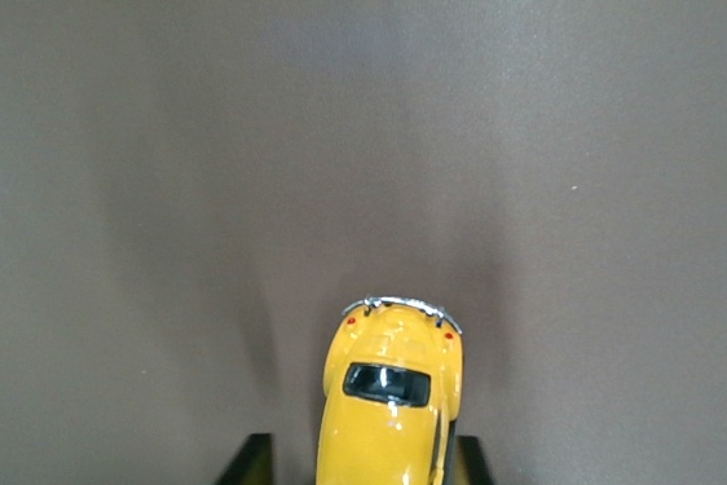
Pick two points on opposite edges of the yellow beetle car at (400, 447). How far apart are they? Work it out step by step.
Actual size ≈ 3.9 cm
Opposite edges: (320, 437), (446, 453)
Size in the image = sqrt((446 - 320)^2 + (453 - 437)^2) = 127 px
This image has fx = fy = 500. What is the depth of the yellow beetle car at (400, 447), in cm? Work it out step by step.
Distance = focal length * actual size / size in the image = 500 * 3.9 / 127 = 15.4 cm
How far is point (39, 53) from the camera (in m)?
0.181
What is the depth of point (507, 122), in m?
0.166
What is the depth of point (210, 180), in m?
0.179
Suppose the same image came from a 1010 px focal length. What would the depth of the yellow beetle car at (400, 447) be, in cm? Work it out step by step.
Distance = focal length * actual size / size in the image = 1010 * 3.9 / 127 = 31.0 cm
